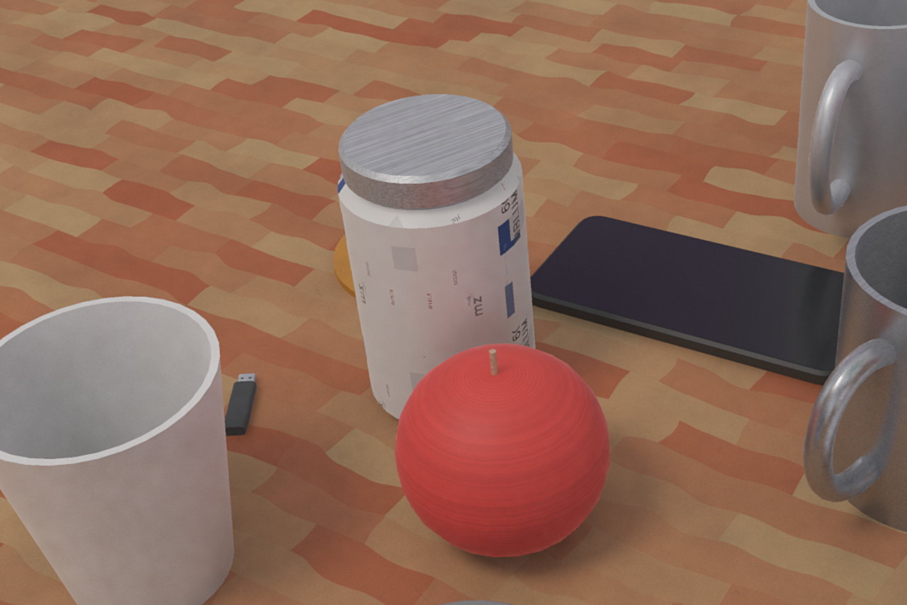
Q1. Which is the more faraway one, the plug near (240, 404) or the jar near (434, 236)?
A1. plug

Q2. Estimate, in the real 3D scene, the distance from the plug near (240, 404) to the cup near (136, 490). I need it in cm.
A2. 14.4

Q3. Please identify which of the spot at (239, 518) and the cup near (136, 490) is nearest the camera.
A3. cup near (136, 490)

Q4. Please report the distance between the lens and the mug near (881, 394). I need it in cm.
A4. 47.1

